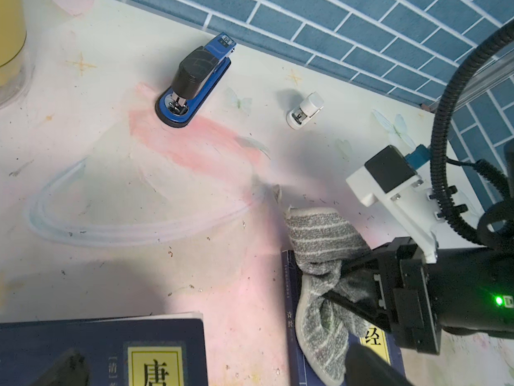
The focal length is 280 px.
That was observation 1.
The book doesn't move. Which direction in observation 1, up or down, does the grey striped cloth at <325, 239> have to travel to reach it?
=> Down.
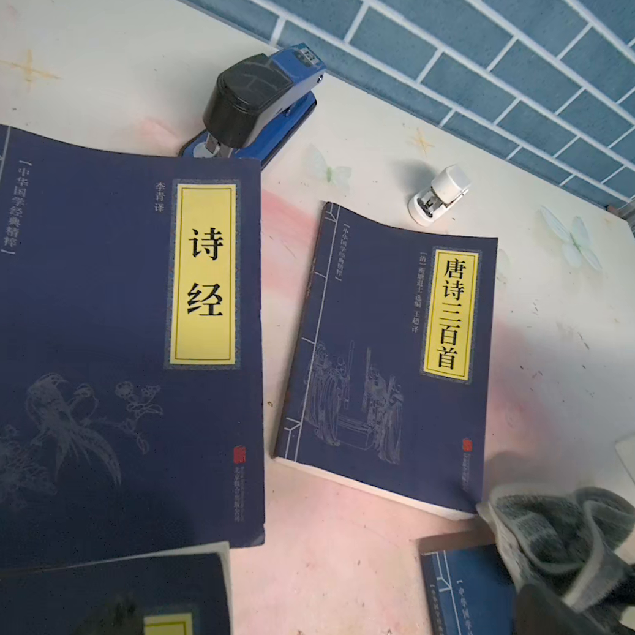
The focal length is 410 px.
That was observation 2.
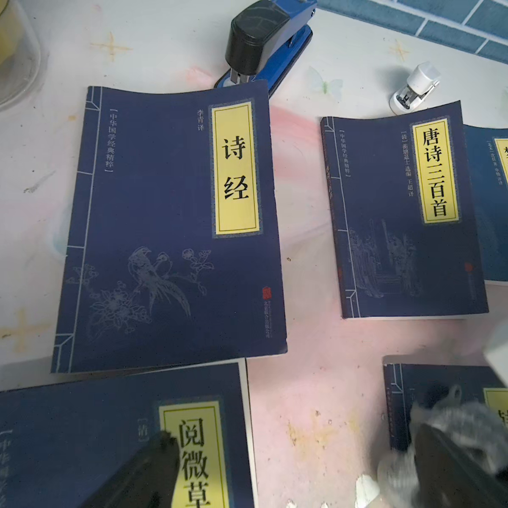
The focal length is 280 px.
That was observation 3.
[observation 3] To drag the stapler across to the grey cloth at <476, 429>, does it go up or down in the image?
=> Down.
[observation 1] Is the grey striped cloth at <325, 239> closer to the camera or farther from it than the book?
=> Farther.
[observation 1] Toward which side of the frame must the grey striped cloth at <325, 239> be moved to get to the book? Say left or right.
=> Left.
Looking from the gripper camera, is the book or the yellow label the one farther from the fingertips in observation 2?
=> The yellow label.
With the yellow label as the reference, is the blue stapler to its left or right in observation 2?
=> Left.
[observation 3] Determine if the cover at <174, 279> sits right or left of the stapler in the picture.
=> Left.
